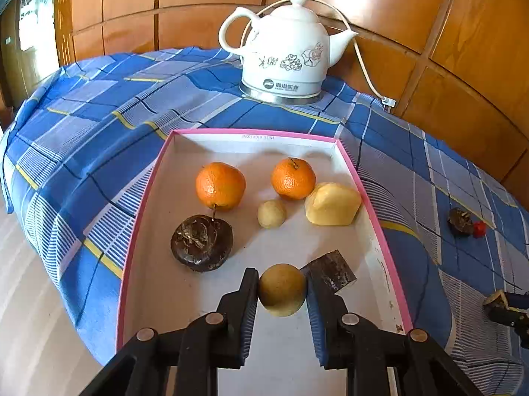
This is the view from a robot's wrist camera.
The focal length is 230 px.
[request] To check whether a tray fits between them, you run a ruler from the dark brown fruit @ column 201, row 243 toward the white kettle @ column 288, row 56. Which way in the picture does it point, right or left?
[reply] Right
[request] Suppose a cable pulls the small tan fruit @ column 271, row 213 and the round tan fruit @ column 281, row 292 toward the lens at the same speed. Does the small tan fruit @ column 271, row 213 arrive first?
[reply] No
[request] After swapping the positions of the dark brown fruit @ column 201, row 243 and the white kettle @ column 288, row 56 in an editor, which side of the white kettle @ column 288, row 56 is the dark brown fruit @ column 201, row 243 on, right or left?
[reply] Right
